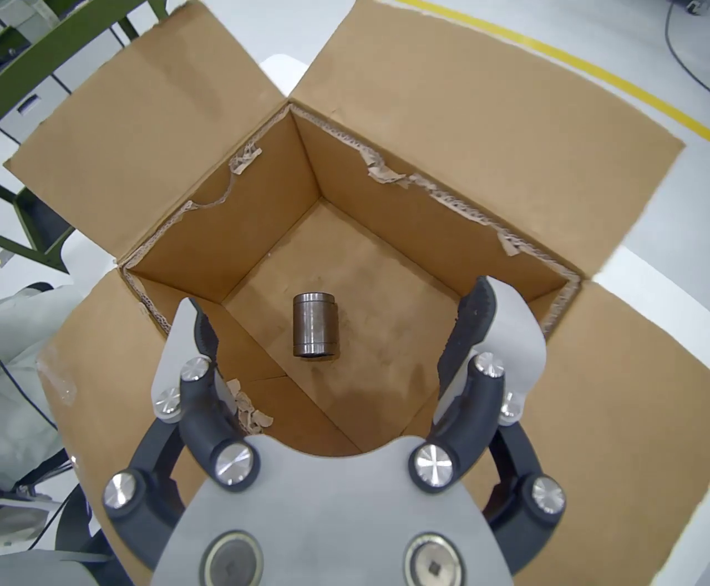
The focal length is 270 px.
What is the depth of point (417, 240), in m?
0.29
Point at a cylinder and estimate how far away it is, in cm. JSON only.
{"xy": [314, 324], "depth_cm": 29.5}
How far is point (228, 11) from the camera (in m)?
1.79
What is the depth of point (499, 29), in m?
1.41
